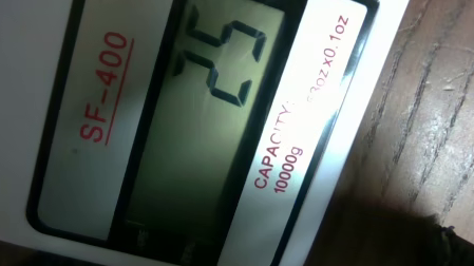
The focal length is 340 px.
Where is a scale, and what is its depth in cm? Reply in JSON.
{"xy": [153, 69], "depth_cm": 7.0}
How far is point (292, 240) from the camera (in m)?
0.082
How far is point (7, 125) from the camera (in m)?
0.070
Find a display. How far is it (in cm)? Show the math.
Pixel: (228, 29)
Opposite edges: (158, 101), (245, 127)
Size in pixels = sqrt((245 - 158)^2 + (127 - 101)^2) = 91 px
Actual size: about 1.9 cm
Depth = focal length * actual size / size in pixels = 340 * 1.9 / 91 = 7.1 cm
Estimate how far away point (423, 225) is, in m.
0.095
